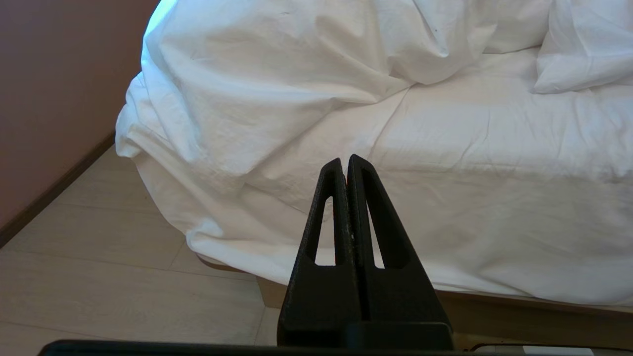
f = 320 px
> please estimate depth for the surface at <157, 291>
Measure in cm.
86.2 centimeters.
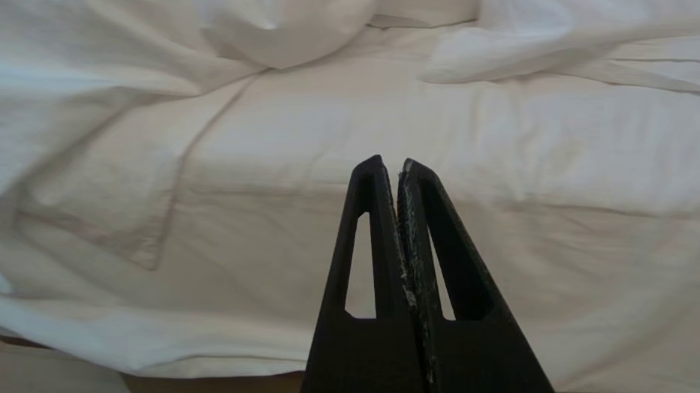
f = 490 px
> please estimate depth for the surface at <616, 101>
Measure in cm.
41.6 centimeters.
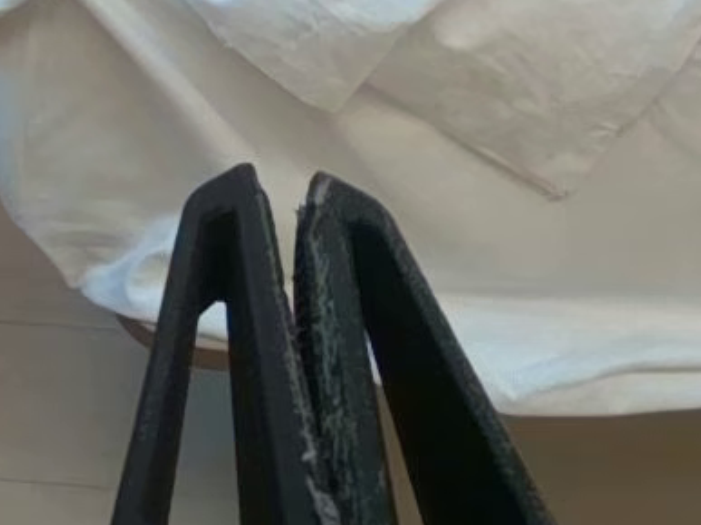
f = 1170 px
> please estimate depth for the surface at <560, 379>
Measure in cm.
65.1 centimeters.
